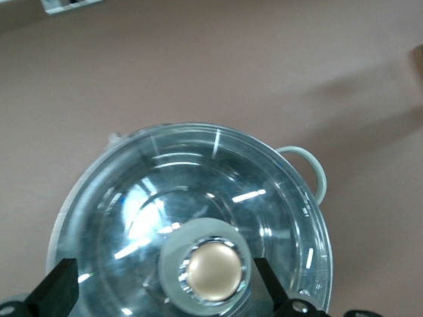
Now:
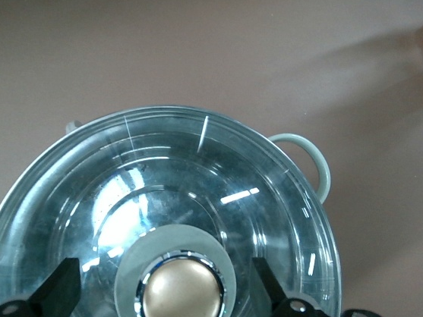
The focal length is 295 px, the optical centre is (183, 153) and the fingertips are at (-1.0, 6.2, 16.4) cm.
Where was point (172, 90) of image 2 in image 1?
[192, 103]
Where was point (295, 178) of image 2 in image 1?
[297, 183]
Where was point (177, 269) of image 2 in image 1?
[210, 249]
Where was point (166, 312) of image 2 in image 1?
[205, 279]
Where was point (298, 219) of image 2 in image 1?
[299, 217]
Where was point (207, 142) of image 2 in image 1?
[222, 150]
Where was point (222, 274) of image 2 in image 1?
[244, 254]
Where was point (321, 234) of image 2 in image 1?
[318, 230]
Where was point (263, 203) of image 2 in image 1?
[269, 203]
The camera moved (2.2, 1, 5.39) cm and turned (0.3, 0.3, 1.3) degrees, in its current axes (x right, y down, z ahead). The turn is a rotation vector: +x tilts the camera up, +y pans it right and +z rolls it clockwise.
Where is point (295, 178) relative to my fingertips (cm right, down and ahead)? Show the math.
Match in image 1: (297, 183)
Lens distortion: small
Corrected for the turn = (297, 183) rotated by (-0.3, -0.3, -1.3) degrees = (296, 182)
Disparity in y = 182 - 178 = 4 px, too small to triangulate
Depth: about 19.3 cm
Right of the camera = (x - centre x) * depth / focal length = (295 - 183) * 19.3 / 295 = 7.3 cm
Down from the camera = (y - centre y) * depth / focal length = (178 - 153) * 19.3 / 295 = 1.6 cm
From the fingertips = (right, down, depth) - fingertips = (7.3, 1.6, 19.3) - (-1.0, 6.2, 16.4) = (8.3, -4.6, 2.9) cm
Is that point where the fingertips would close? no
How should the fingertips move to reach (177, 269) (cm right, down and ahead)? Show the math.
Match in image 1: (210, 249)
Lens distortion: small
Corrected for the turn = (210, 249) rotated by (-0.3, -0.3, -1.3) degrees = (211, 250)
Disparity in x = 211 - 177 = 34 px
Pixels from centre = 211 - 183 = 28 px
Depth = (focal length * move right - pixels from centre * move ahead) / disparity = (295 * 2.2 - 28 * 5.39) / 34 = (649 - 150.92) / 34 = 498.08 / 34 = 14.6 cm
Right of the camera = (x - centre x) * depth / focal length = (177 - 183) * 14.6 / 295 = -0.3 cm
Down from the camera = (y - centre y) * depth / focal length = (269 - 153) * 14.6 / 295 = 5.7 cm
From the fingertips = (right, down, depth) - fingertips = (-0.3, 5.7, 14.6) - (-1.0, 6.2, 16.4) = (0.7, -0.5, -1.8) cm
Is that point where the fingertips would close? yes
